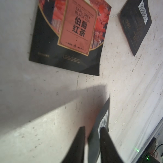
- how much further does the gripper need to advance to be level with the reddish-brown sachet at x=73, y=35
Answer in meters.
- About 0.046 m.
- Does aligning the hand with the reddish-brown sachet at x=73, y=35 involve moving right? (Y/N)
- N.
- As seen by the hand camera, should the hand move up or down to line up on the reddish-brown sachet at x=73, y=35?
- Up.
